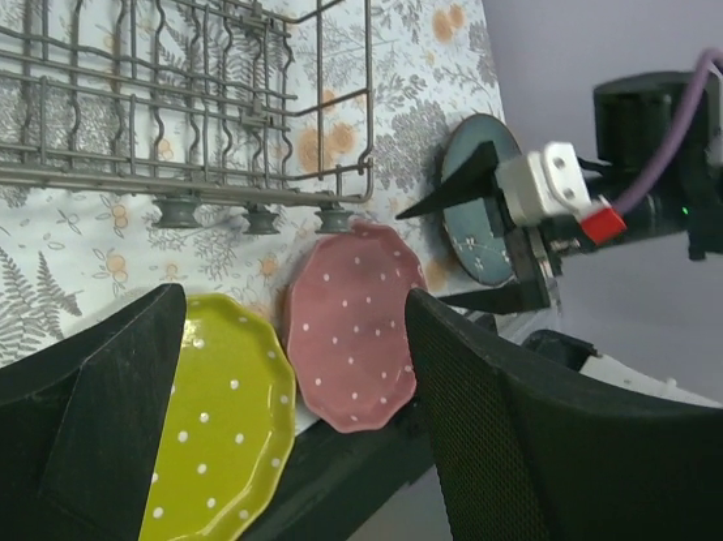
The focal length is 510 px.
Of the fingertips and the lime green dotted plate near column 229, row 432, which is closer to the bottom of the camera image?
The lime green dotted plate near column 229, row 432
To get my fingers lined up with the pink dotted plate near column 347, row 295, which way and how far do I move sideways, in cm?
5.0 centimeters right
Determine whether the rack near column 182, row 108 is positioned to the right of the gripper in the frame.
Nope
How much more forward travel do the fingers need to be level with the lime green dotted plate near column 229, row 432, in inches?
Approximately 2.1 inches
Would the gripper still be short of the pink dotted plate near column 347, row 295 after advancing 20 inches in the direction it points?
Nope
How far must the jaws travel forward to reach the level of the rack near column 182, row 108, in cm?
Approximately 23.9 centimeters
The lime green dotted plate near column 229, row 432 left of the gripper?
Yep
